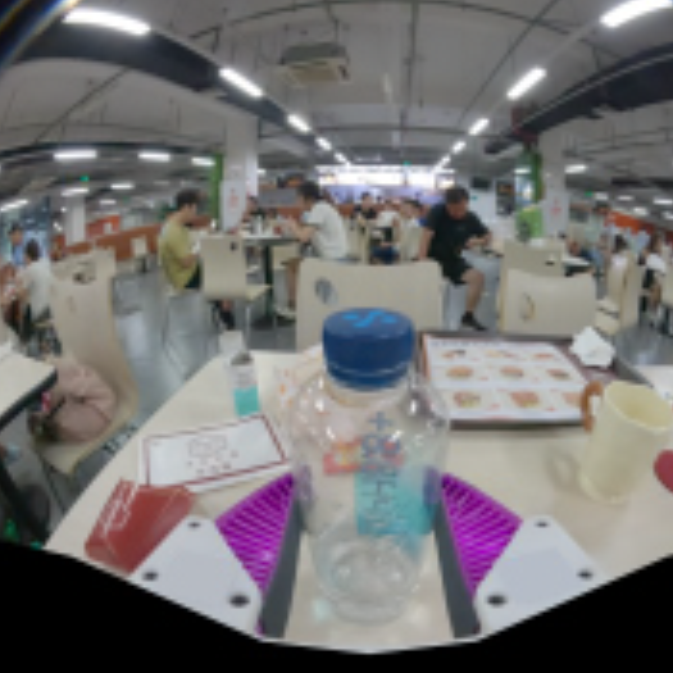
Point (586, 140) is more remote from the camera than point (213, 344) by 5.3 ft.
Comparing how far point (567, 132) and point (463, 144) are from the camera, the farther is point (463, 144).
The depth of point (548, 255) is 4.9 ft.
